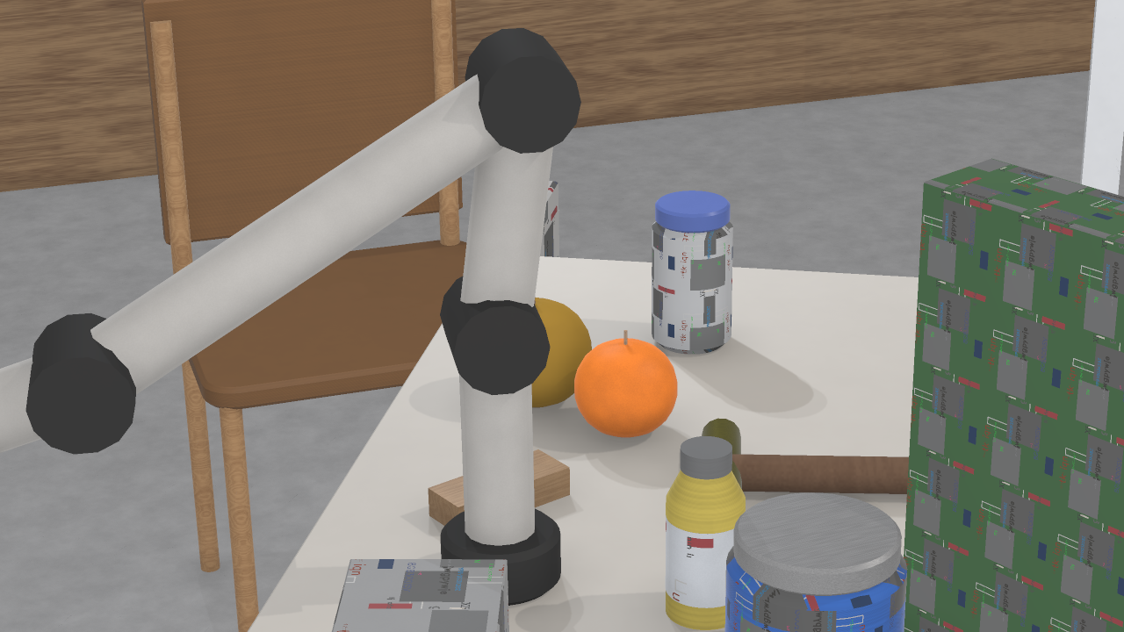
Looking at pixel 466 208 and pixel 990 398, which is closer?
pixel 990 398

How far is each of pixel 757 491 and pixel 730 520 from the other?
0.179 meters

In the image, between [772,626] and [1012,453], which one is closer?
[772,626]

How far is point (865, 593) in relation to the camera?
39.84 inches

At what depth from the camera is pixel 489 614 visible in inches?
34.59

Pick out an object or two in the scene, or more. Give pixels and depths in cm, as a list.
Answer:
- bottle (701, 533): 121.0 cm

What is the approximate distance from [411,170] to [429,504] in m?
0.302

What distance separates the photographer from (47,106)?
15.117 ft

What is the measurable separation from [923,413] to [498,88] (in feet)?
0.955

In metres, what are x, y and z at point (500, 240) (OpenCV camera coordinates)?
(-0.035, -0.043, 1.187)

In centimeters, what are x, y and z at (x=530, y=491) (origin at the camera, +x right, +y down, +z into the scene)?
(-1.9, 10.5, 126.2)

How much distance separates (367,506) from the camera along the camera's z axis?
4.540 feet

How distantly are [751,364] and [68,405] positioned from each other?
0.633 metres

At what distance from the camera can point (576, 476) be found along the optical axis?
4.658 ft

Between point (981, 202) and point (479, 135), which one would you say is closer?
point (981, 202)

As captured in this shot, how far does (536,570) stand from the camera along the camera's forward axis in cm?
125.8

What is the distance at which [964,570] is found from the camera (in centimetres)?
115.5

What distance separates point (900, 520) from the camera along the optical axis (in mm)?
1356
